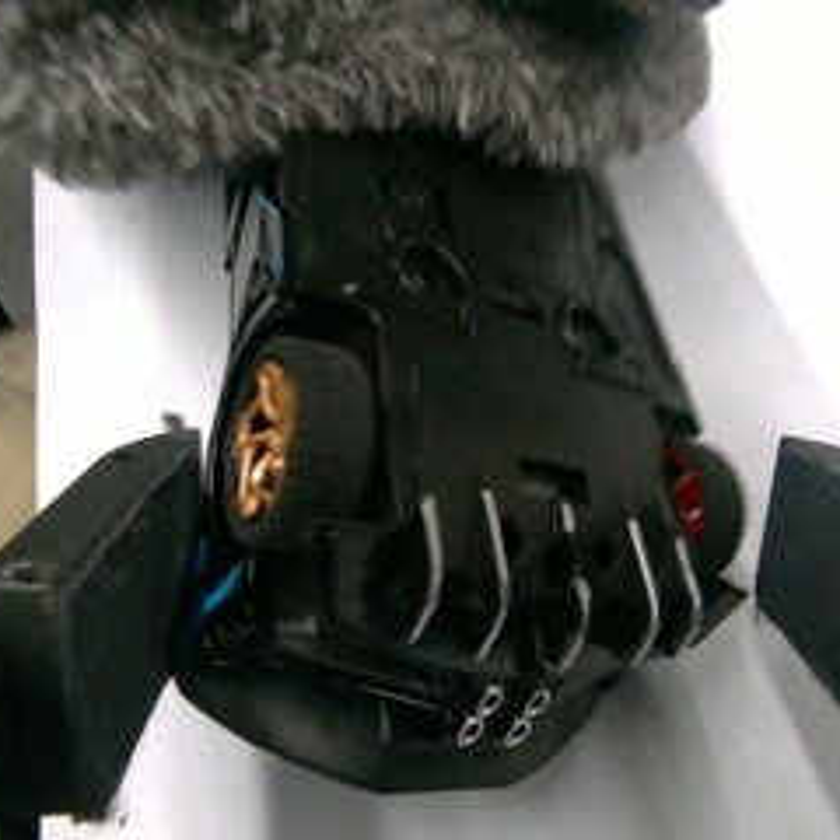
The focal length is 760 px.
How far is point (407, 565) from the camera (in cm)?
6.6
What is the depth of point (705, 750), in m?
0.111
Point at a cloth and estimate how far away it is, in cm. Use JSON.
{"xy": [124, 89], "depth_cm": 8.8}
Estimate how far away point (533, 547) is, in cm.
7.1
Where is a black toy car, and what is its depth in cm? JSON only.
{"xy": [474, 530], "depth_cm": 6.8}
